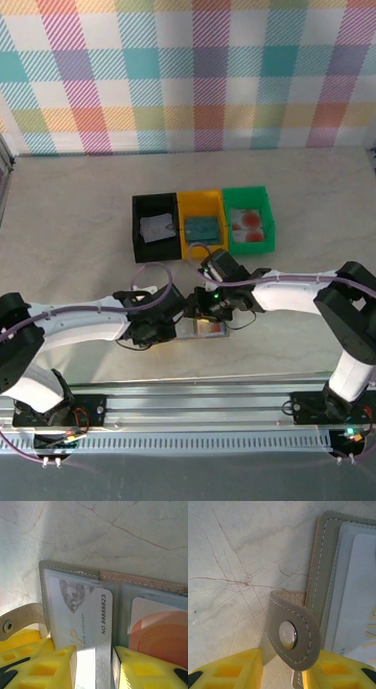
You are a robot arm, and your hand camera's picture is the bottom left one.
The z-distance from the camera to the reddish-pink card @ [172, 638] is 74 mm.
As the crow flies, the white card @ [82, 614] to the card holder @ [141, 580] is 49 mm.
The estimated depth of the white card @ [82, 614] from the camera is 108 mm.
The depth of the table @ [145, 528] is 69 mm.
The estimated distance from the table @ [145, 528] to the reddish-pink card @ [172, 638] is 53 mm.
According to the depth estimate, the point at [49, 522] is 105 mm from the camera.
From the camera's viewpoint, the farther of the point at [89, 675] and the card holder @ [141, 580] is the point at [89, 675].
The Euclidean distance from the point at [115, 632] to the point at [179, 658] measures 36 mm.
